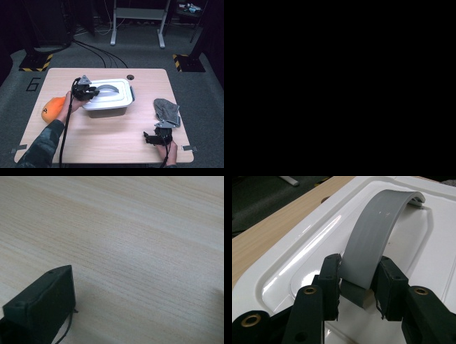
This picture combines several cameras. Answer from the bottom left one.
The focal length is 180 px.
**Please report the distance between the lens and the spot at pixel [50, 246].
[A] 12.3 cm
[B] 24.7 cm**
[A] 12.3 cm

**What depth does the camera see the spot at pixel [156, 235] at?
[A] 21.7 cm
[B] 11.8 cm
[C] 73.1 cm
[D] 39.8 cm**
[B] 11.8 cm

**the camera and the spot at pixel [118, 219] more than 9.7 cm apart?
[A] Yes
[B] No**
[A] Yes

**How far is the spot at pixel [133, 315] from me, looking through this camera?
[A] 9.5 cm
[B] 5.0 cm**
[A] 9.5 cm

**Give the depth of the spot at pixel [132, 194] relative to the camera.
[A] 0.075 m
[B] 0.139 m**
[B] 0.139 m

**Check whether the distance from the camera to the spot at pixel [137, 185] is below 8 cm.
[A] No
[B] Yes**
[A] No

